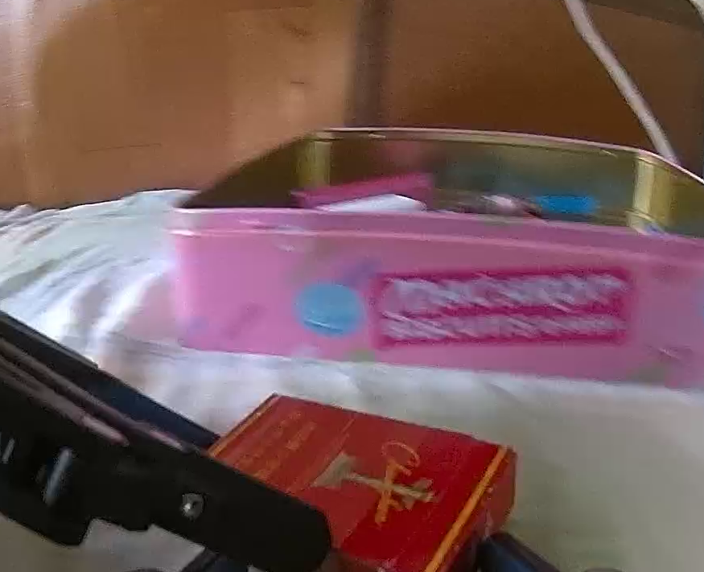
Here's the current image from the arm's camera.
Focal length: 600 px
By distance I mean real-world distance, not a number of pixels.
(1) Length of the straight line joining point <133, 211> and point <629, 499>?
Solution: 52.5cm
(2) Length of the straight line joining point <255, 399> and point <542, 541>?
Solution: 12.9cm
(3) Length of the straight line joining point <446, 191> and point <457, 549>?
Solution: 45.7cm
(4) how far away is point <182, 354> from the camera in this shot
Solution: 28.0cm
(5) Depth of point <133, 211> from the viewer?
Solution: 57.3cm
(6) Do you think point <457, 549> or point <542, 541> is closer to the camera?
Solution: point <457, 549>
